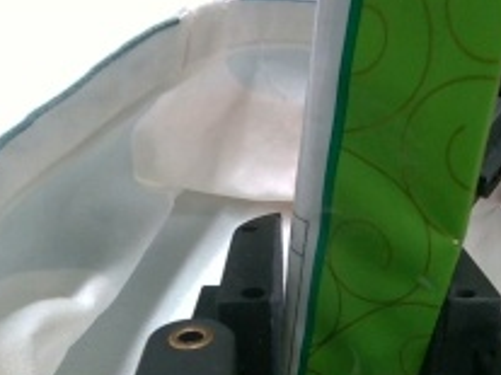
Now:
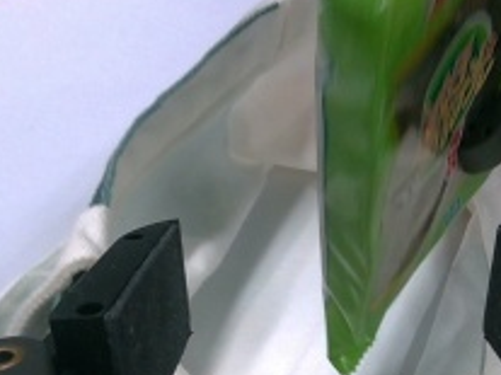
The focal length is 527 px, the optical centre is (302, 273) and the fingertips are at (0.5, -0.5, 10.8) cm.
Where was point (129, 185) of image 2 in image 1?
out of view
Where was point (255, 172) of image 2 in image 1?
[162, 197]
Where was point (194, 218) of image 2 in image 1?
[86, 248]
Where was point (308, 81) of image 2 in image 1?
[220, 101]
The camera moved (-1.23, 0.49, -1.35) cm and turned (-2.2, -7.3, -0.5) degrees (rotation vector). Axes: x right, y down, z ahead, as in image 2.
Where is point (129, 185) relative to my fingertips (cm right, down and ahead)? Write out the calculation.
Match in image 1: out of view, so can't triangulate
Estimated depth ~ 16.8 cm
Right of the camera = (x - centre x) * depth / focal length = (129 - 302) * 16.8 / 527 = -5.5 cm
Down from the camera = (y - centre y) * depth / focal length = (185 - 273) * 16.8 / 527 = -2.8 cm
From the fingertips = (right, down, depth) - fingertips = (-5.5, -2.8, 16.8) - (0.5, -0.5, 10.8) = (-6.0, -2.3, 6.0) cm
Between the fingers? no
